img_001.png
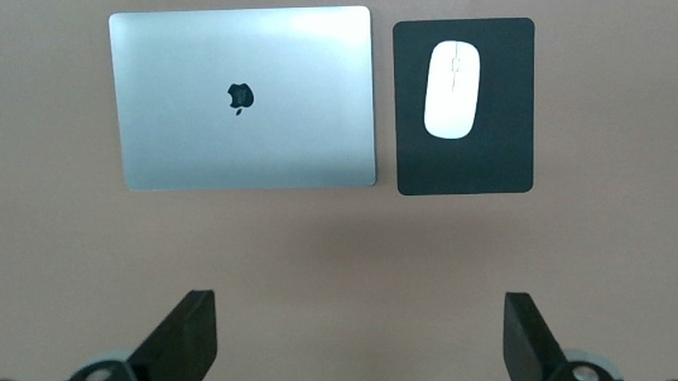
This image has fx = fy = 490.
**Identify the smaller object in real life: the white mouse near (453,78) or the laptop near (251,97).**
the white mouse

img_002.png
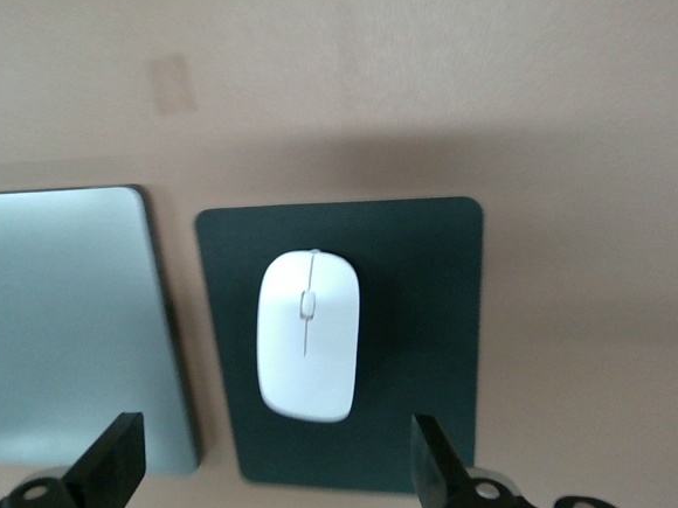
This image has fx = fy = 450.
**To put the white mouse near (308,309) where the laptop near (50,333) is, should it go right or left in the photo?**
left

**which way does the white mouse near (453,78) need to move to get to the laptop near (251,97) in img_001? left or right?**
left

